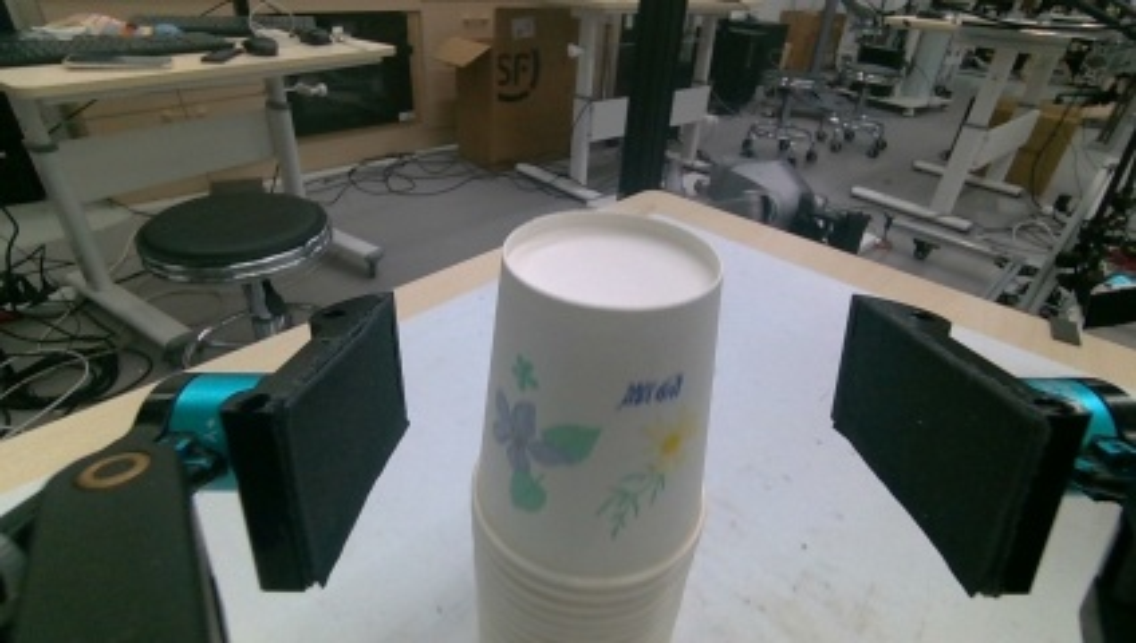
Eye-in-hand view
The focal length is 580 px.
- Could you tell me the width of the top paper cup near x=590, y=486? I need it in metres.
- My estimate is 0.055 m.
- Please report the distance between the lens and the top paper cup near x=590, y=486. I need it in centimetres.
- 14.0 cm or so.
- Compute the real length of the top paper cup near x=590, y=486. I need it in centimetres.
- Around 9.7 cm, longest side.
